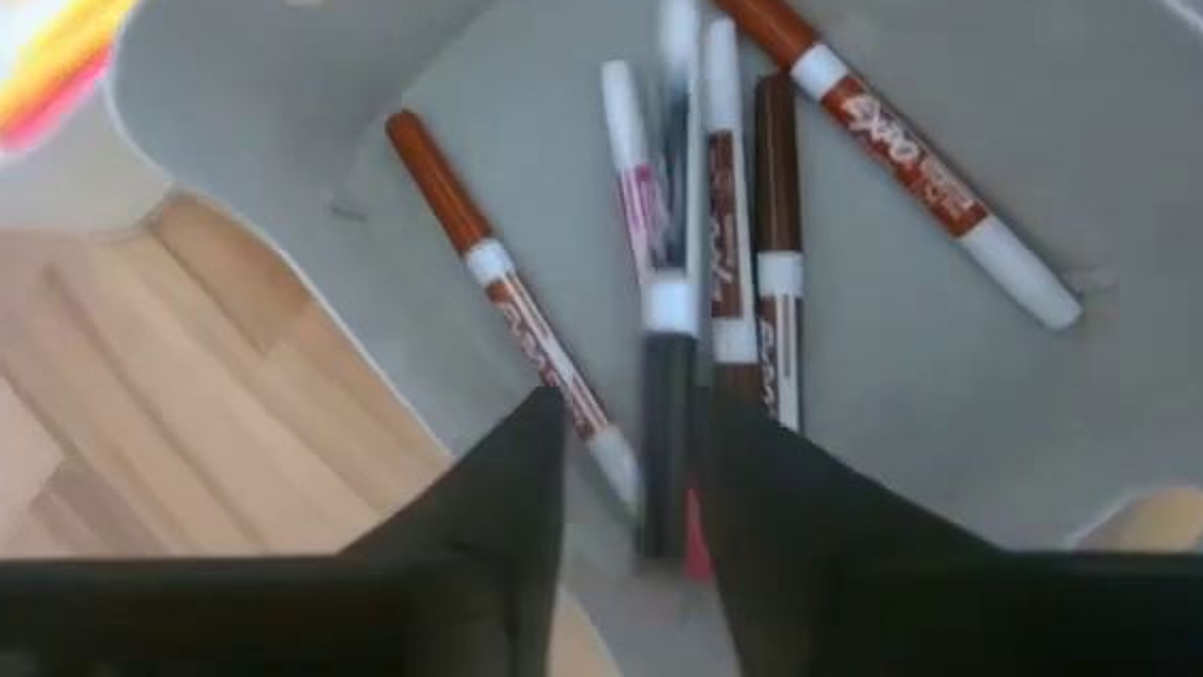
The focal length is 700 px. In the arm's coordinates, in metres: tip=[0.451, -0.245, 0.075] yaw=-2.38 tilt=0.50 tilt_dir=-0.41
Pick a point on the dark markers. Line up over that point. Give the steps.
Dark markers: pixel (721, 229)
Spot straight below the gripper: (664, 395)
Gap right in the picture ≈ 0.015 m
Gap up in the picture ≈ 0.043 m
Picture right, in the arm's axes = (cos(yaw), sin(yaw)) = (cos(-2.38), sin(-2.38)) = (-0.724, -0.690)
Picture up, in the arm's axes = (-sin(yaw), cos(yaw)) = (0.690, -0.724)
Move = gap right * picture right + gap up * picture up = 0.015 * (-0.724, -0.690) + 0.043 * (0.690, -0.724) = (0.019, -0.041) m
Goal = tip + move = (0.451, -0.245) + (0.019, -0.041) = (0.470, -0.286) m
Length of the move = sqrt(0.019^2 + (-0.041)^2) = 0.045 m
Lined up already (within 0.02 m)? 0.045 >= 0.02, so no
